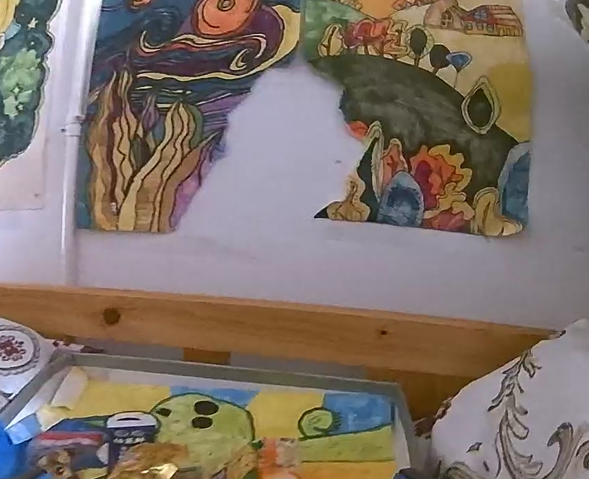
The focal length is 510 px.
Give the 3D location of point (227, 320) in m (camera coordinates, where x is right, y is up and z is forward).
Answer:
(-0.067, -0.081, 0.509)

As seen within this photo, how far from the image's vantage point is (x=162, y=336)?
51.6cm

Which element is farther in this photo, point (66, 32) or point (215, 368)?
point (66, 32)

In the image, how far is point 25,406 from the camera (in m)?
0.410

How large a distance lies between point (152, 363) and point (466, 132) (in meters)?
0.421

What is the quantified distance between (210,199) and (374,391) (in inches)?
10.84

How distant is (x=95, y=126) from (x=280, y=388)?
378 mm

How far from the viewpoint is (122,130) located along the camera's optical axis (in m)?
0.587

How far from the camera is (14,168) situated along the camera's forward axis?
60.2 cm

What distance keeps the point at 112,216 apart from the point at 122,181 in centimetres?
4.4

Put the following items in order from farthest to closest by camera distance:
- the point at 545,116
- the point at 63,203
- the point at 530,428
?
the point at 63,203 → the point at 545,116 → the point at 530,428

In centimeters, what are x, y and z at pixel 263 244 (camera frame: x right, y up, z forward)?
(-3.4, -0.5, 57.5)

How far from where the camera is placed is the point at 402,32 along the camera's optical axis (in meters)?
0.551

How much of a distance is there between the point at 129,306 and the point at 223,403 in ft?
0.474

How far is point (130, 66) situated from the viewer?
0.585 meters

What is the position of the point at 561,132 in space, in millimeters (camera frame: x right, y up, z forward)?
(309, 137, 536)

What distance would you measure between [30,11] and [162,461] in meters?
0.614

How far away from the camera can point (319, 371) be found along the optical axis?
499 millimetres

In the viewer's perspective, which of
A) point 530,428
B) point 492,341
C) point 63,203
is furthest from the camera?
point 63,203

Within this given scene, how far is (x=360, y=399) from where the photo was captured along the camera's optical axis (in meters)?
0.479

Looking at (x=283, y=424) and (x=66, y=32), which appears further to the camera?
(x=66, y=32)

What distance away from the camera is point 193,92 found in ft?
1.900

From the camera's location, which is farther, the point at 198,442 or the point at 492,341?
the point at 492,341
